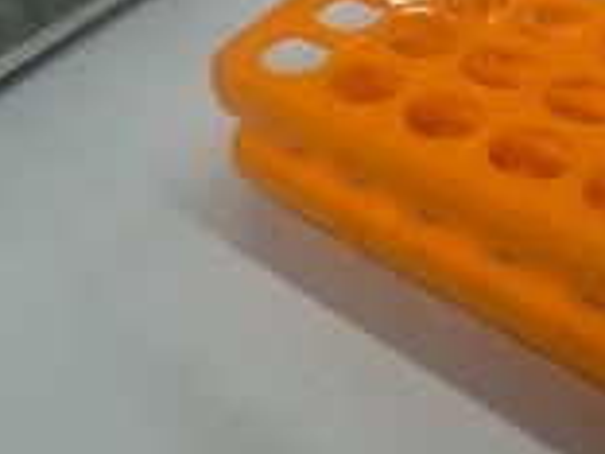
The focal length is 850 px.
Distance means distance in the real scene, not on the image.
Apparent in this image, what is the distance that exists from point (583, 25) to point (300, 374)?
112mm

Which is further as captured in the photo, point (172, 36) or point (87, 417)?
point (172, 36)

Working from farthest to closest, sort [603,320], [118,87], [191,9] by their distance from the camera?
[191,9]
[118,87]
[603,320]

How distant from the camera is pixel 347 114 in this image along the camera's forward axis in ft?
0.669

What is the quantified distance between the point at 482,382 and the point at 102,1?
0.205 metres

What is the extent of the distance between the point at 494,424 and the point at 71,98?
185mm

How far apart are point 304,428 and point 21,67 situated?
190 mm

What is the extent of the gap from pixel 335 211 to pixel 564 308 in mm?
61

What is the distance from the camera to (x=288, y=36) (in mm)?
230

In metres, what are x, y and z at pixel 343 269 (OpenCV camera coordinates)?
(0.010, 0.012, 0.234)

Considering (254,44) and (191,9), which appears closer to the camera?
(254,44)

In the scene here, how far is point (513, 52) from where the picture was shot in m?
0.216

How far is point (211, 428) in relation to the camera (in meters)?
0.201

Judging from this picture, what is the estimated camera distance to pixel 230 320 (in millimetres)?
224

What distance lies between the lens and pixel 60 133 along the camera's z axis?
0.284 m

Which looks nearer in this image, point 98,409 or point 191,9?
point 98,409

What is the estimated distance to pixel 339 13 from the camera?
0.806 feet

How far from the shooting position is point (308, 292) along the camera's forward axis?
0.751 feet

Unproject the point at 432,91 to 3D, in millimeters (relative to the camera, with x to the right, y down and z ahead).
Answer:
(30, -31, 207)

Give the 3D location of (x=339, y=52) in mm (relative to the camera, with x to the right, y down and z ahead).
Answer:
(8, -44, 221)

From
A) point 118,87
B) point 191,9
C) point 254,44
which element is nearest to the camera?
point 254,44

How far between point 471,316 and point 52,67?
0.601 feet

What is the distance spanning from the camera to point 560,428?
7.74 inches
